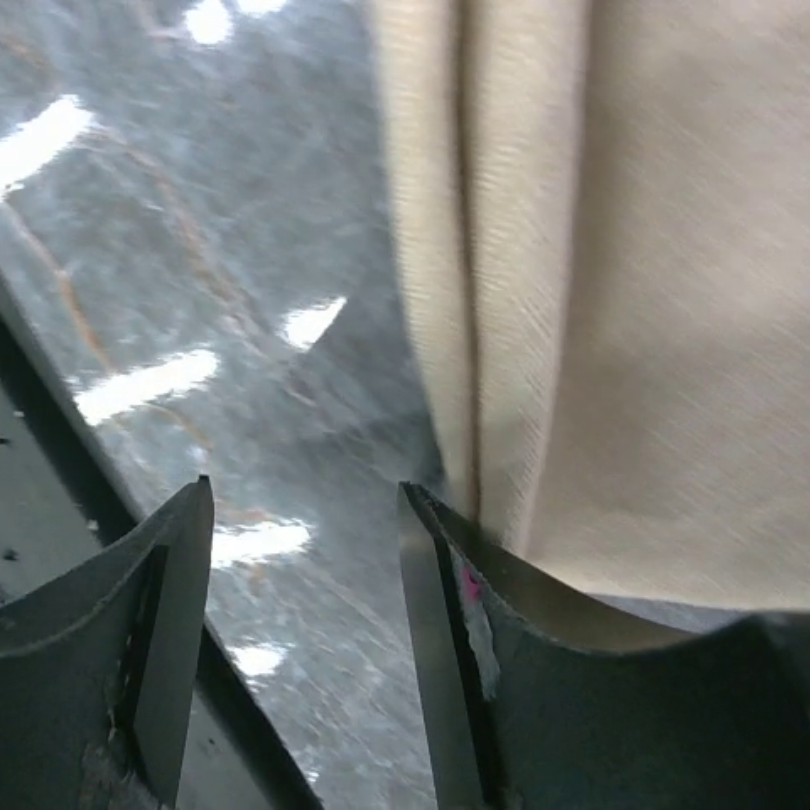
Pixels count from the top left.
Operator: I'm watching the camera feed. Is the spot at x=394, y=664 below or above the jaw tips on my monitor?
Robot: below
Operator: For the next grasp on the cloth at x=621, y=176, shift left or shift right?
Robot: right
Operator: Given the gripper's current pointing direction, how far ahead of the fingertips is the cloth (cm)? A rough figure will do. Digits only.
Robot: 2
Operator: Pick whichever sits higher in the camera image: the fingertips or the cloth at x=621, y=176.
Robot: the cloth at x=621, y=176
